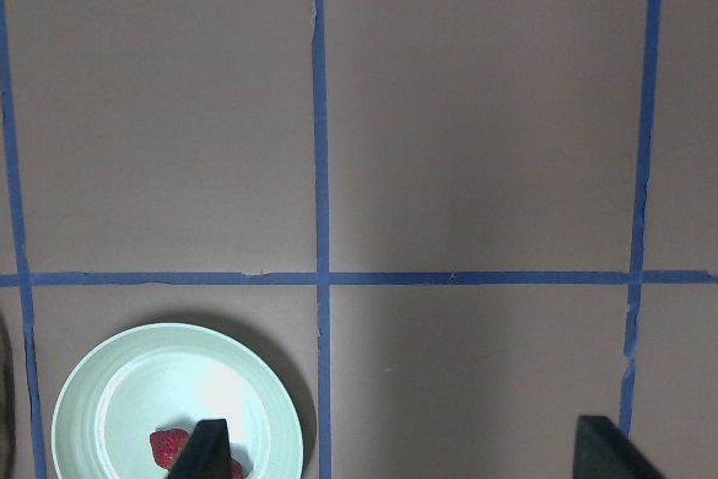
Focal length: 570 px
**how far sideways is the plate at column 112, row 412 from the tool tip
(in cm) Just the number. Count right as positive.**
-21.6

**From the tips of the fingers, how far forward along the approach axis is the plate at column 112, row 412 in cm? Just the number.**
27.7

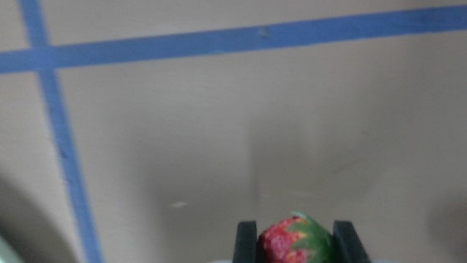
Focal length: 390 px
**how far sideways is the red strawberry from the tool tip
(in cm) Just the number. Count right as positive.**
-0.2

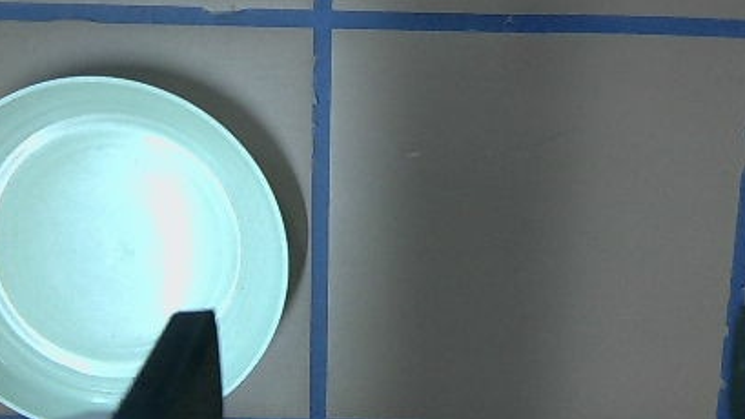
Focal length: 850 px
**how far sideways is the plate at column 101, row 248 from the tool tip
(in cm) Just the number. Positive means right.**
-18.9

